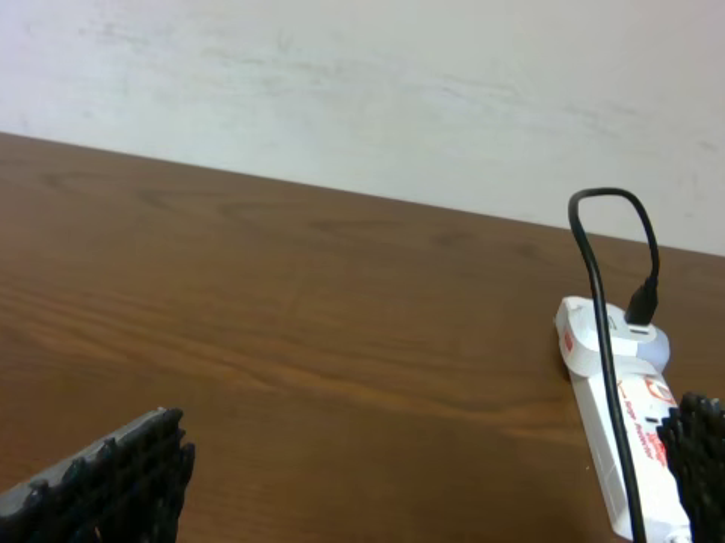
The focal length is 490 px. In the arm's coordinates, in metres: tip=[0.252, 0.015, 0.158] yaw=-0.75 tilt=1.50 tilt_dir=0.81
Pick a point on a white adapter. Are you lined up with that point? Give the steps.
White adapter: at (639, 341)
Spot straight below the gripper: below the picture
Gap right in the picture ≈ 0.168 m
Gap up in the picture ≈ 0.201 m
Picture right, in the arm's axes = (cos(yaw), sin(yaw)) = (cos(-0.75), sin(-0.75)) = (0.732, -0.682)
Picture up, in the arm's axes = (-sin(yaw), cos(yaw)) = (0.682, 0.732)
Move = gap right × picture right + gap up × picture up = 0.168 × (0.732, -0.682) + 0.201 × (0.682, 0.732) = (0.260, 0.033) m
Goal = tip + move = (0.252, 0.015) + (0.260, 0.033) = (0.512, 0.048) m
Distance to move = √(0.260² + 0.033²) = 0.262 m
Lined up (within 0.02 m)? 0.262 ≥ 0.02, so no
